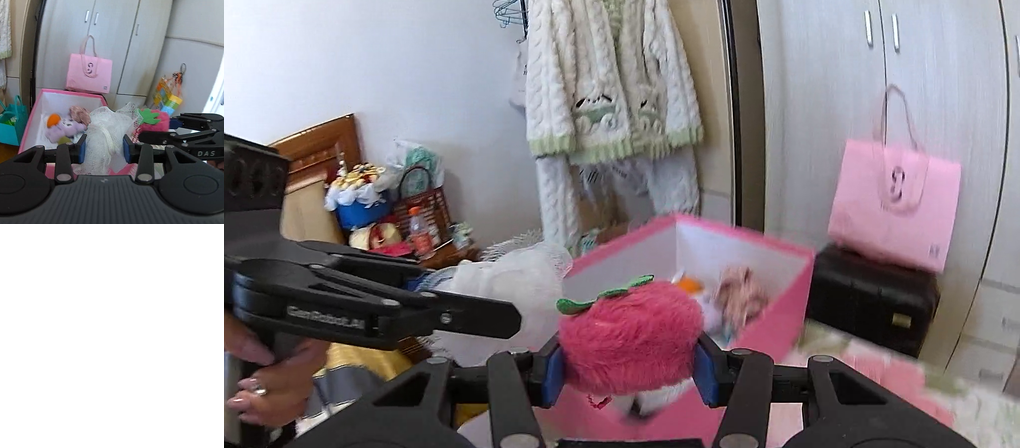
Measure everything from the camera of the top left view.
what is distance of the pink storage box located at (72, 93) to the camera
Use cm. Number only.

43.6

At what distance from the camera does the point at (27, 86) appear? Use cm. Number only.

113.1

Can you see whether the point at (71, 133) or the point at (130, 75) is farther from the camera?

point at (130, 75)

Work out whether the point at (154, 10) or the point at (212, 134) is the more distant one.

point at (154, 10)

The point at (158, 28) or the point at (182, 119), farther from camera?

point at (158, 28)

